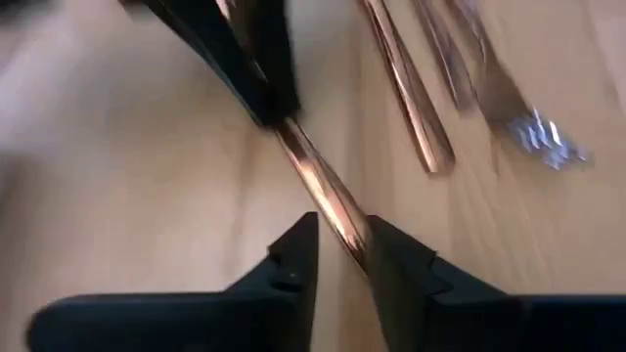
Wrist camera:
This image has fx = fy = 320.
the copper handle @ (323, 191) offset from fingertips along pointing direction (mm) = 33
